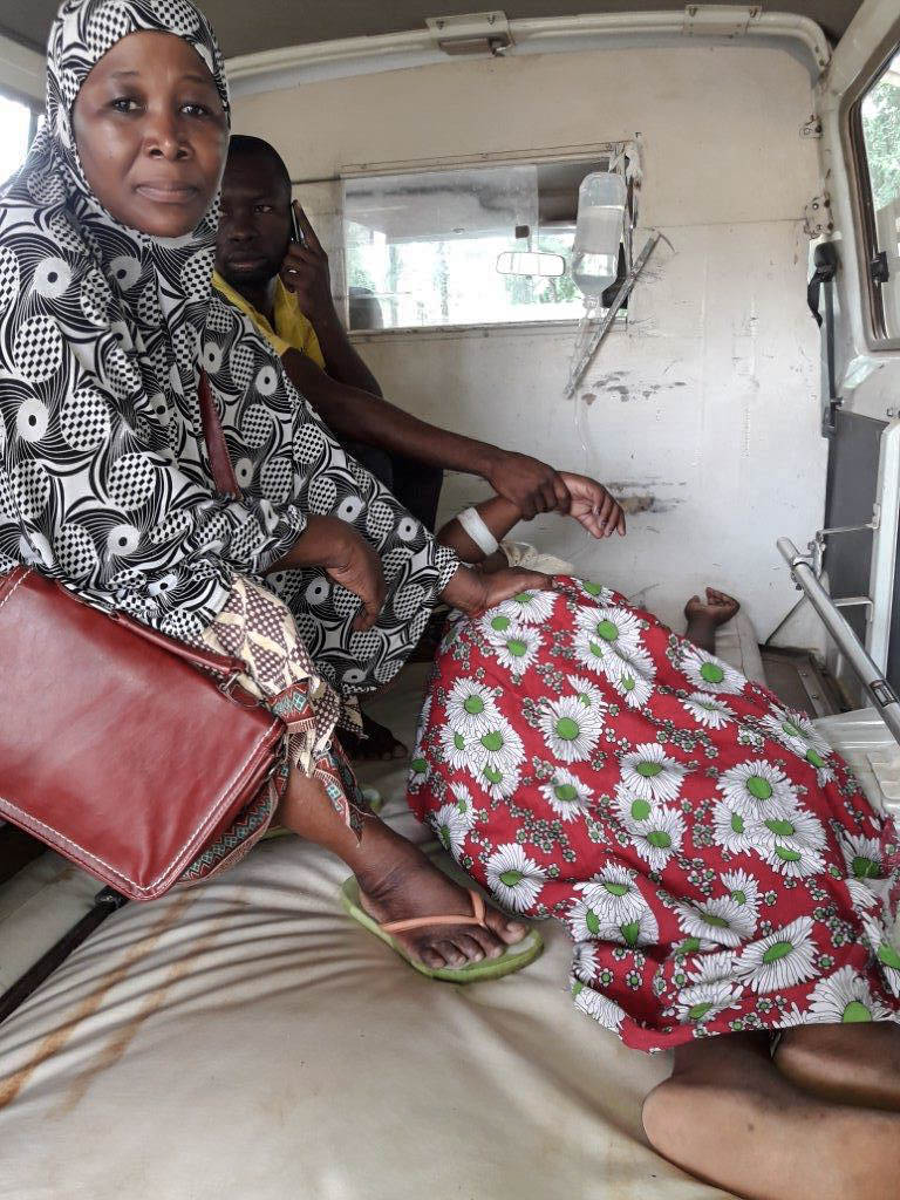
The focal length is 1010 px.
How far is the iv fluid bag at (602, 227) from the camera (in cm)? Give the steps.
Edges: (606, 172), (591, 297)
Physical span ≈ 36.7 cm
Span in pixels = √((606 − 591)² + (297 − 172)²) = 126 px
Depth = focal length × physical span / span in pixels = 1010 × 36.7 / 126 = 294.2 cm
